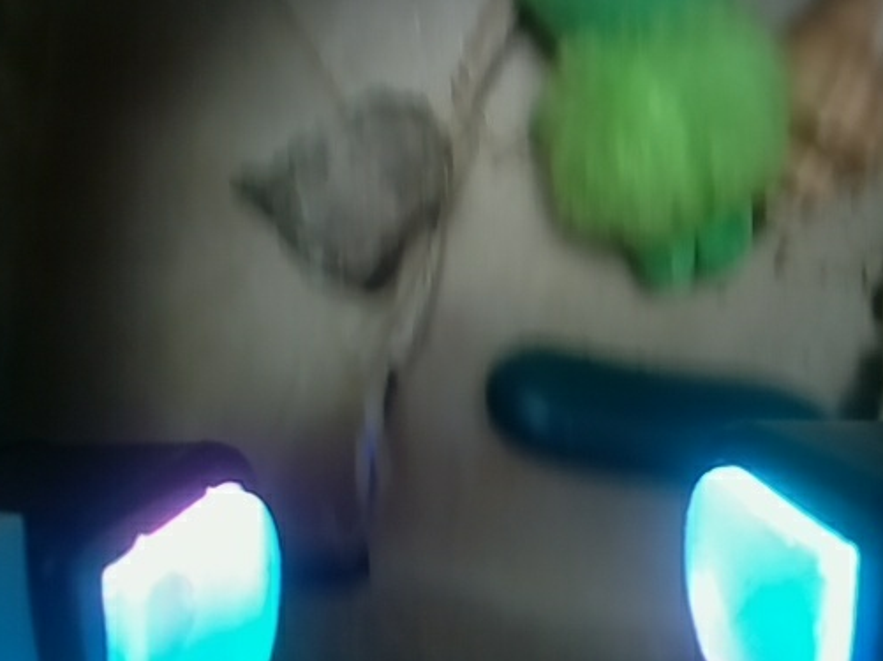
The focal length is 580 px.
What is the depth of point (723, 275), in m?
0.12
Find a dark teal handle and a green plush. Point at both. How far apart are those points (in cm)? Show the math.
Dark teal handle: pixel (642, 399), depth ≈ 11.1 cm
Green plush: pixel (652, 110), depth ≈ 8.8 cm
Difference across the image ≈ 4.9 cm
Depth difference = 11.1 - 8.8 = 2.3 cm
Distance = √(difference across the image² + depth difference²) = √(4.9² + 2.3²) = 5.4 cm
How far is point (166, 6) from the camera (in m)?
0.11
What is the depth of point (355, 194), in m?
0.09
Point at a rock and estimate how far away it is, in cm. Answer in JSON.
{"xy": [353, 185], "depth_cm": 9.1}
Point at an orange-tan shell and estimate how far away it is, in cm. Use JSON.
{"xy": [852, 57], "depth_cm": 9.4}
